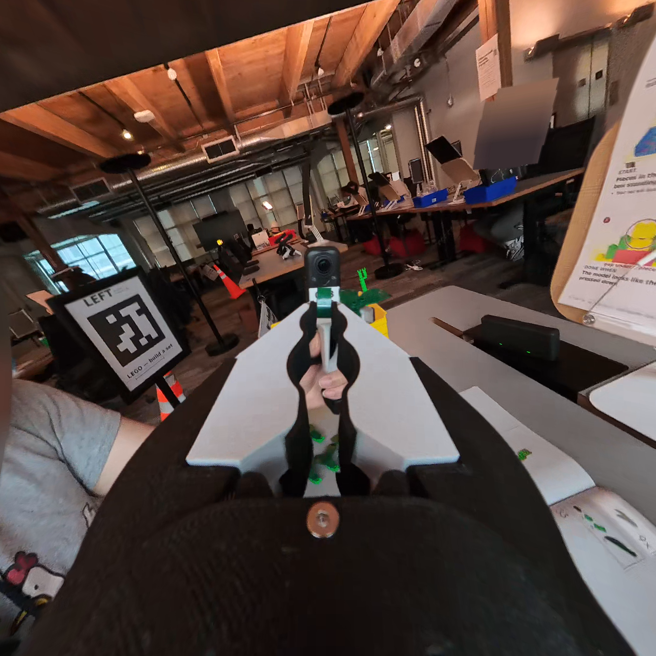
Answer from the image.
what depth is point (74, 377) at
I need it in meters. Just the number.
1.88
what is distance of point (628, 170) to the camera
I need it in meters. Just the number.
0.30
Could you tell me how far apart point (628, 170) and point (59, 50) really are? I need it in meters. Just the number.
3.40
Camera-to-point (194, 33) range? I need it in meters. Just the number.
2.11
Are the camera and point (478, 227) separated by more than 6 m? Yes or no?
no
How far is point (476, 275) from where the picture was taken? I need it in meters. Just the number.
2.67
